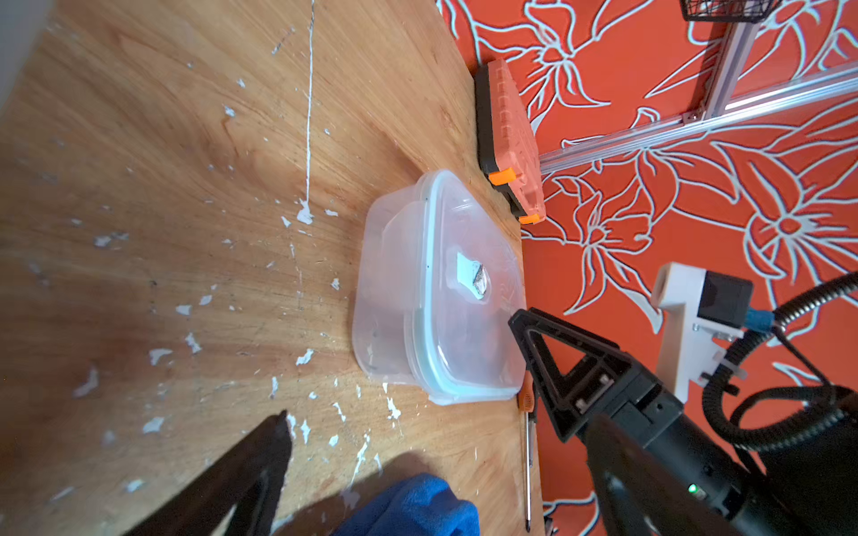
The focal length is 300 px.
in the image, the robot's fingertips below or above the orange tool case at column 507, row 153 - Below.
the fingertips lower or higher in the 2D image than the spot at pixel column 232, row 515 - Higher.
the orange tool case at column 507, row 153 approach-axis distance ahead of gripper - 40.5 cm.
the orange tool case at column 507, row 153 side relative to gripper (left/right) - Right.
